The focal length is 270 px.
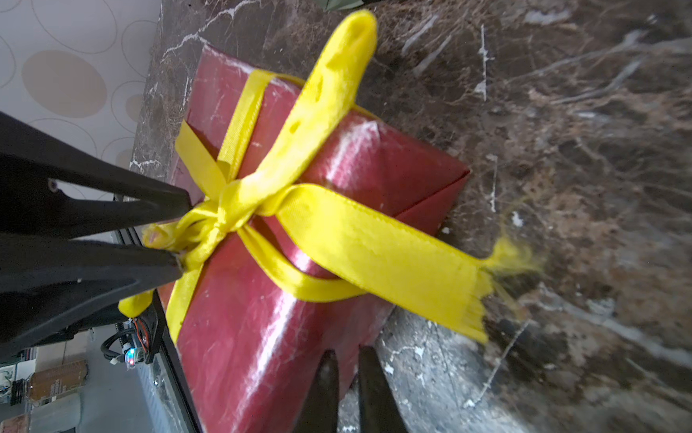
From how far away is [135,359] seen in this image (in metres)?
0.33

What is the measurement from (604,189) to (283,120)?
115mm

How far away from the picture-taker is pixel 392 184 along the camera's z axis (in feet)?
0.26

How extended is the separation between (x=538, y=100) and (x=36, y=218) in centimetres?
22.1

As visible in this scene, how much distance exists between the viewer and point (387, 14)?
157mm

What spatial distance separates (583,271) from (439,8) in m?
0.13

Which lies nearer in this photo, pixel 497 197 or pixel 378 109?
pixel 497 197

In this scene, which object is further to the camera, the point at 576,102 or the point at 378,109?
the point at 378,109

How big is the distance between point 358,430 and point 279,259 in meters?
0.13

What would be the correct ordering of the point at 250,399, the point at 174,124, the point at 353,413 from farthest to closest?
1. the point at 174,124
2. the point at 353,413
3. the point at 250,399

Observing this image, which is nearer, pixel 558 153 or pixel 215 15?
pixel 558 153

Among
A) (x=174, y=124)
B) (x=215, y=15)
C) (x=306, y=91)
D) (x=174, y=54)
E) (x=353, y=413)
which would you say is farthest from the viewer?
(x=174, y=54)

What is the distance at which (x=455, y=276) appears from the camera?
7.0 centimetres

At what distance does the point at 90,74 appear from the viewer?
49.5 cm

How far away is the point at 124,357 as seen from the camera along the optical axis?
0.36 meters

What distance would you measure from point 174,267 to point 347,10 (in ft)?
0.59

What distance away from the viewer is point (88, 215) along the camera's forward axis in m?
0.13

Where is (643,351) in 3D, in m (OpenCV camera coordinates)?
(0.096, 0.041, 0.086)

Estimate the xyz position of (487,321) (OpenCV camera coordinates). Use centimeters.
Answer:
(6.1, 4.2, 11.4)

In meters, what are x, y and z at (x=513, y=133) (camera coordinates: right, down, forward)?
(0.072, -0.033, 0.112)

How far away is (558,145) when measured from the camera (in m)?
0.10

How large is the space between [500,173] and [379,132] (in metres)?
0.08

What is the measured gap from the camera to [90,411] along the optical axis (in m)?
0.56
